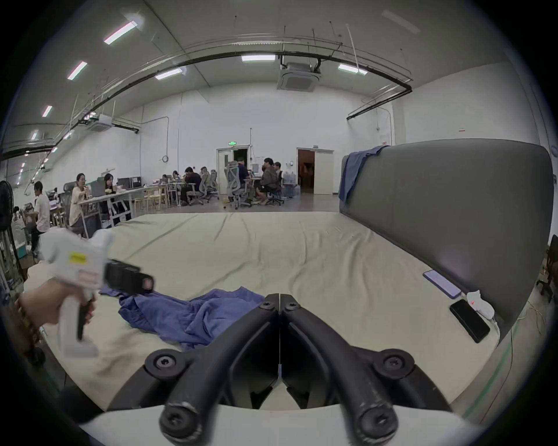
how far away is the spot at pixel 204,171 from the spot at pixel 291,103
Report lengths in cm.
Around 485.2 cm.
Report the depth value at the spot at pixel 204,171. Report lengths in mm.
4907 mm, roughly.
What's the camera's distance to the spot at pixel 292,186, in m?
6.158 m, roughly.
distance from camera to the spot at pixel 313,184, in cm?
Around 725.2 cm.
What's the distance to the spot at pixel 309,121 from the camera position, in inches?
The spot at pixel 309,121 sits about 250.3 in away.
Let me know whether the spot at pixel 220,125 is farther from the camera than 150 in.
Yes.
